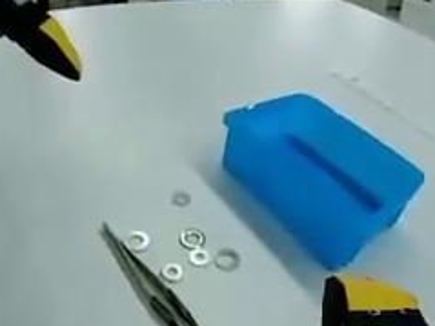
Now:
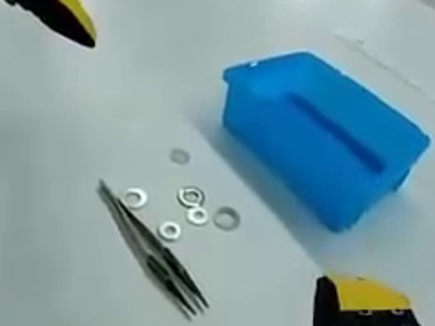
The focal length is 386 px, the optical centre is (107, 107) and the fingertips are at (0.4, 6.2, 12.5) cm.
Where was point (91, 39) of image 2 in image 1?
[77, 72]
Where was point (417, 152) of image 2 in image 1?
[412, 188]
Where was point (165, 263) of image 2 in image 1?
[168, 303]
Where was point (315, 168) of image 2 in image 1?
[313, 209]
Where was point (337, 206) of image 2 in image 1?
[334, 245]
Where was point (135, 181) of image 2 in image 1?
[138, 224]
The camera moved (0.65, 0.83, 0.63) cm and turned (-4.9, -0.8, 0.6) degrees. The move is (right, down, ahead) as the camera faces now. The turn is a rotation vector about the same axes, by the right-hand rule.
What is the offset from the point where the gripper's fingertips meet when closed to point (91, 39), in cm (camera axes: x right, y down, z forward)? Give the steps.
In image 1: (77, 72)
Lens distortion: small
Without the rotation = (77, 72) rotated by (4.9, 0.8, -0.6) degrees = (82, 39)
Disparity in x = 82 - 91 = -9 px, too small to triangulate
Depth ≈ 27.9 cm
Right of the camera = (x - centre x) × depth / focal length = (91 - 107) × 27.9 / 386 = -1.2 cm
Down from the camera = (y - centre y) × depth / focal length = (39 - 107) × 27.9 / 386 = -4.9 cm
Offset = (right, down, depth) - fingertips = (-1.2, -4.9, 27.9) - (0.4, 6.2, 12.5) = (-1.6, -11.1, 15.4) cm
Between the fingers? no
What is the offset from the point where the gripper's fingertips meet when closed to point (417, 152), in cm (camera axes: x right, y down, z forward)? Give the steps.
In image 1: (412, 188)
Lens distortion: too large to triangulate
Depth ≈ 22.9 cm
Right of the camera ≈ 24.4 cm
Down from the camera ≈ 3.5 cm
Offset = (right, down, depth) - fingertips = (24.4, 3.5, 22.9) - (0.4, 6.2, 12.5) = (24.0, -2.7, 10.4) cm
Between the fingers? no
